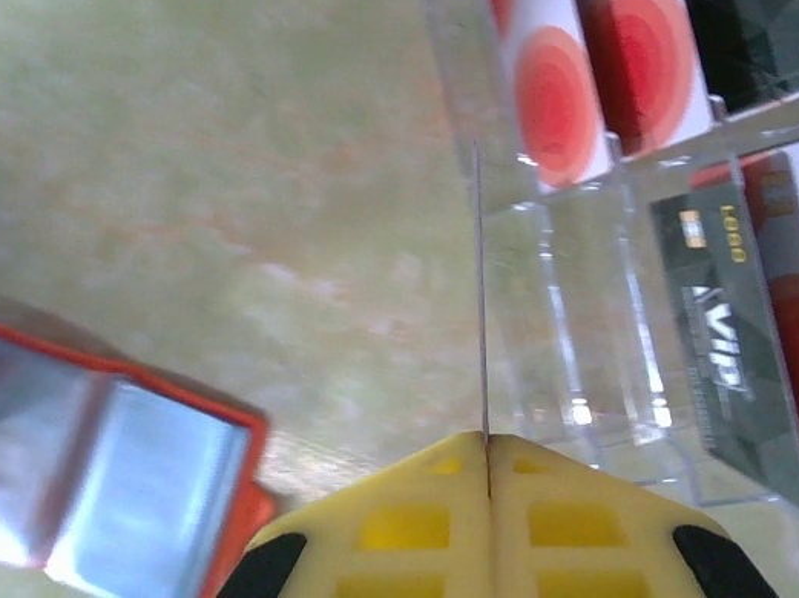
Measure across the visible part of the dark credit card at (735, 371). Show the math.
True span ≈ 8.5 cm
Edge pixels: (694, 192), (762, 485)
Apparent span = √((762 − 694)² + (485 − 192)²) = 301 px
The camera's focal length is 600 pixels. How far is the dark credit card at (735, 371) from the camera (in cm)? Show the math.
Depth = focal length × true span / apparent span = 600 × 8.5 / 301 = 16.9 cm
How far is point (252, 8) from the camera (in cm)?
26.8
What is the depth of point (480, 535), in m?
0.06
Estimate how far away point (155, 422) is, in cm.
26.3
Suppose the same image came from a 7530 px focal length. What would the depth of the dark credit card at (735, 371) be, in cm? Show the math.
Depth = focal length × true span / apparent span = 7530 × 8.5 / 301 = 212.6 cm
